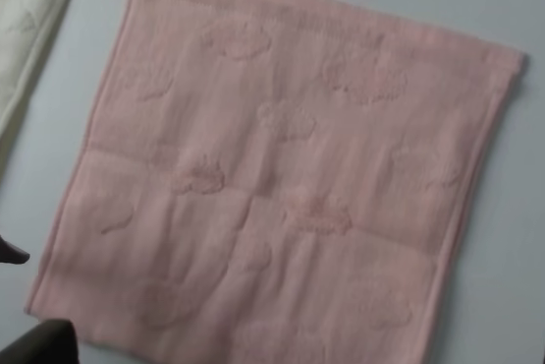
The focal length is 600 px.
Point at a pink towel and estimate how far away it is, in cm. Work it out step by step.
Pixel: (255, 232)
Endpoints: (88, 130), (454, 248)
Apparent span = sqrt((454 - 88)^2 + (248 - 130)^2) = 385 px
Actual span: about 24.5 cm
Depth = focal length * actual span / apparent span = 600 * 24.5 / 385 = 38.2 cm
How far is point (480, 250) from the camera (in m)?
0.359
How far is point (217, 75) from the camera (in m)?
0.387
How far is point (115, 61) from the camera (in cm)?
39.6
